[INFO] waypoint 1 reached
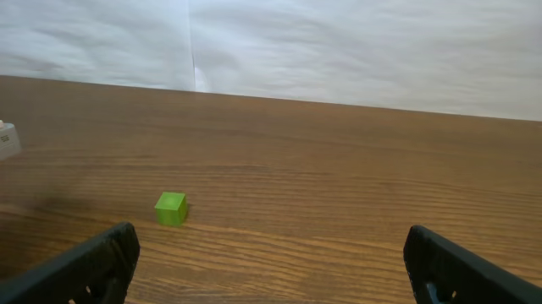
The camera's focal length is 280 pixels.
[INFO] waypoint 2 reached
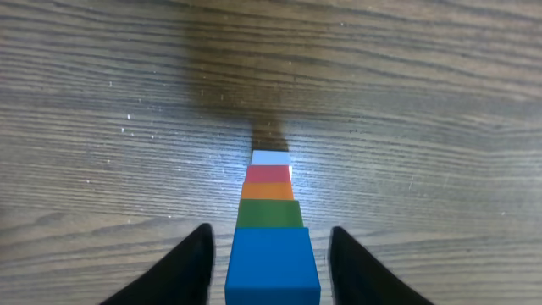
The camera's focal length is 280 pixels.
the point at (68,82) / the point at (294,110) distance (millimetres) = 149
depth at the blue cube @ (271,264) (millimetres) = 76
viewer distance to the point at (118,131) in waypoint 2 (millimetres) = 192
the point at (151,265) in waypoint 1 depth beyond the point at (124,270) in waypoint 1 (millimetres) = 180
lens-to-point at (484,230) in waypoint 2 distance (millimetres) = 221
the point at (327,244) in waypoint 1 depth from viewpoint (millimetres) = 304
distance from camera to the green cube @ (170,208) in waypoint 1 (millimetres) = 308
